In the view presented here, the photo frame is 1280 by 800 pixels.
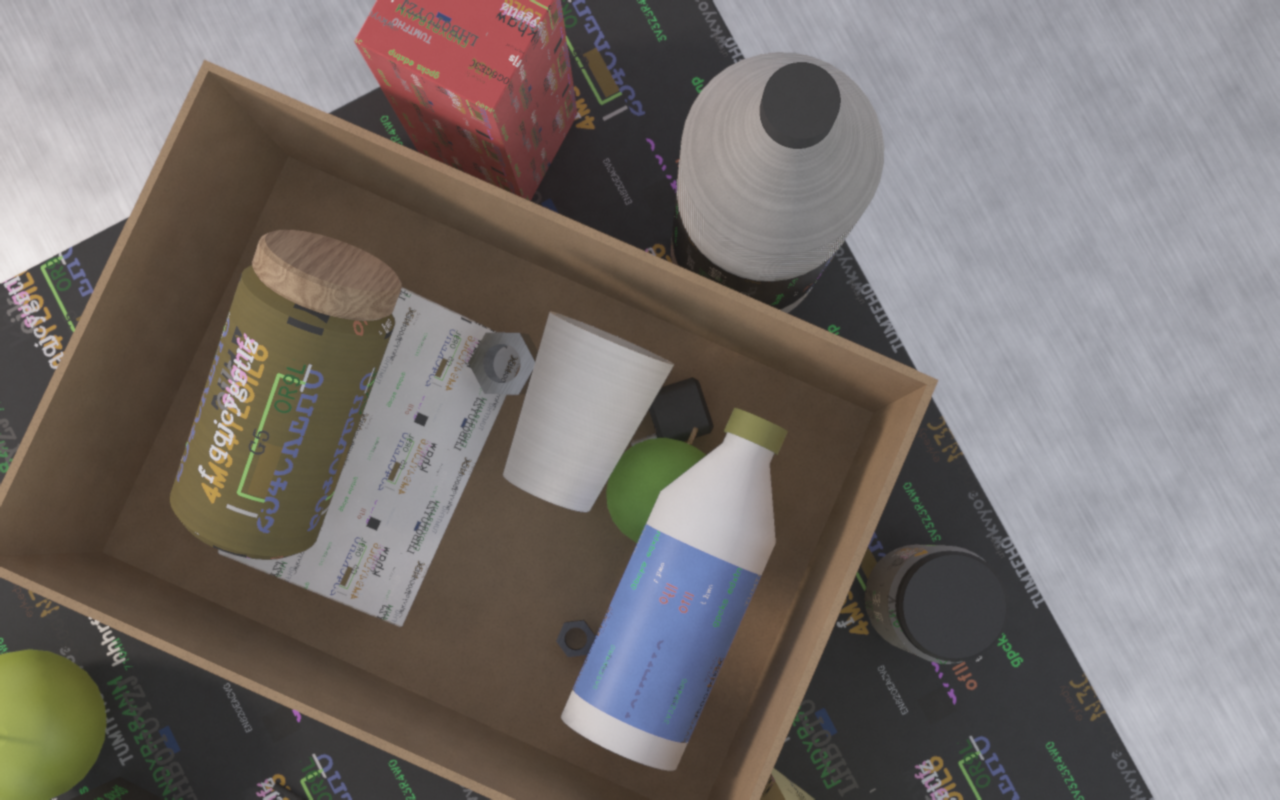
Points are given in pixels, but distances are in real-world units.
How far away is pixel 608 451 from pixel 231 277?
0.268 m

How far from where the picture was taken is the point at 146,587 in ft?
2.718

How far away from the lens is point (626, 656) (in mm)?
759

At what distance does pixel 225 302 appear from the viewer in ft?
2.927

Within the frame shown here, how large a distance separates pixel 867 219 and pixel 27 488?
1.166m

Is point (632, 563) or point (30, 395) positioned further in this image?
point (30, 395)

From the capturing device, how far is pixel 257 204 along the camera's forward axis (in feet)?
2.898

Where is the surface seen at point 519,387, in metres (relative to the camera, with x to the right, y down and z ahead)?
(-0.062, -0.006, 0.799)

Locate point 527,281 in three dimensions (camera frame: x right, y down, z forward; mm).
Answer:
(-65, -69, 893)

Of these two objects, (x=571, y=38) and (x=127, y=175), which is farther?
(x=127, y=175)

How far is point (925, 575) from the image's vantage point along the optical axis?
0.772 metres

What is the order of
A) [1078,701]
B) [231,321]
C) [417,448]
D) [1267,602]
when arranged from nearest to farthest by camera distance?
[231,321]
[417,448]
[1078,701]
[1267,602]

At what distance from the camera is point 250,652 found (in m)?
0.775

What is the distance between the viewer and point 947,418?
1.716m

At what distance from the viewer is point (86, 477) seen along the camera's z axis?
80.6 centimetres

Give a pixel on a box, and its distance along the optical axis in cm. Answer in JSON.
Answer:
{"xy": [476, 82], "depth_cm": 69.7}

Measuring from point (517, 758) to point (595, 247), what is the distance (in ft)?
0.896

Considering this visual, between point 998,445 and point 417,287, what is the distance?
982mm
